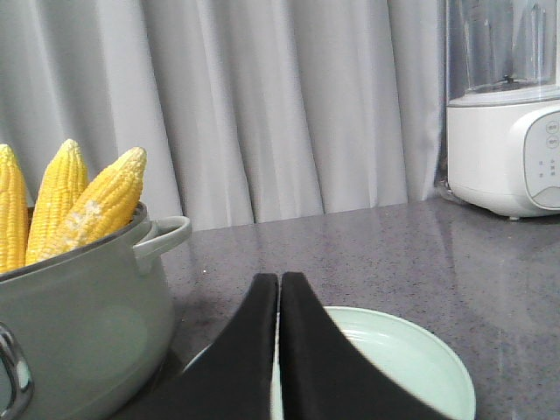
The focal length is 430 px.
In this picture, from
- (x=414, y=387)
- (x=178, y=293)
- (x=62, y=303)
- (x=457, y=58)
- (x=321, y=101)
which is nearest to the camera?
(x=62, y=303)

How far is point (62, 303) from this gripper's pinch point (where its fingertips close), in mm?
207

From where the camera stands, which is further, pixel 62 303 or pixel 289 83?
pixel 289 83

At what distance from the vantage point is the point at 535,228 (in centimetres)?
57.7

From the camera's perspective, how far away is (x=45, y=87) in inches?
29.00

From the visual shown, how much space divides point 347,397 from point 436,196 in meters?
0.76

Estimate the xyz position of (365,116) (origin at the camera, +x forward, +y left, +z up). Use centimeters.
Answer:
(75.5, -15.5, 14.7)

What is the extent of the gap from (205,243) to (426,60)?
0.48 m

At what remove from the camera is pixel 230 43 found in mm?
727

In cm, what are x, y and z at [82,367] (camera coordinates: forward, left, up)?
(28.2, 12.4, -10.7)

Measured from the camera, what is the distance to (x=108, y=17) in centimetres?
70.6

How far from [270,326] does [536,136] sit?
1.903 feet

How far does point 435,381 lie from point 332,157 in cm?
53.3

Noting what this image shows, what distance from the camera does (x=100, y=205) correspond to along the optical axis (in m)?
0.36

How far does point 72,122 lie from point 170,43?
0.21 meters

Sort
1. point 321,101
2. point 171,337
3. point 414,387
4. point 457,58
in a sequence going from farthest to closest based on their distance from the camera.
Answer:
point 321,101 > point 457,58 > point 171,337 > point 414,387

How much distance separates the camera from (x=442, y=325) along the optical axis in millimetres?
386

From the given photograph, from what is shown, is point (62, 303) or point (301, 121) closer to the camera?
point (62, 303)

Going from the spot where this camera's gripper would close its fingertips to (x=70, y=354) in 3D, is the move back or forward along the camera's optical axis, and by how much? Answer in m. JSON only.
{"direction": "forward", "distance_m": 0.157}

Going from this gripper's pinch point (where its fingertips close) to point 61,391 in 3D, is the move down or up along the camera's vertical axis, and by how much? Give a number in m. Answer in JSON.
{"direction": "down", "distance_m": 0.088}

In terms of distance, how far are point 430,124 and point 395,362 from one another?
20.91 inches

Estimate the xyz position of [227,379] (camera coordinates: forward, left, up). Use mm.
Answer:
(69, 8, -28)

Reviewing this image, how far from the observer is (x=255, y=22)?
720 millimetres

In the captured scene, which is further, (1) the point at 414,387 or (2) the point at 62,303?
(1) the point at 414,387

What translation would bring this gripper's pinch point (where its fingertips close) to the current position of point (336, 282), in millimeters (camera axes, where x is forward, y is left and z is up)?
(381, -70, -64)

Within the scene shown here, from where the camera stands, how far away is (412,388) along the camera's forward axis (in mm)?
295

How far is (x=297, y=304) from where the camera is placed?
0.317ft
